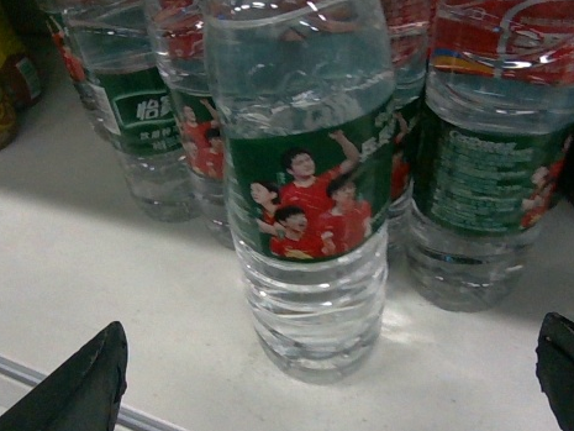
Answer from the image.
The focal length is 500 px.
- true distance the spot at pixel (14, 103) to the spot at pixel (220, 109) (inches): 15.4
- nearest pick (the spot at pixel (136, 98), the spot at pixel (14, 103)): spot at pixel (136, 98)
- camera depth of the spot at pixel (330, 220) (inches): 6.3
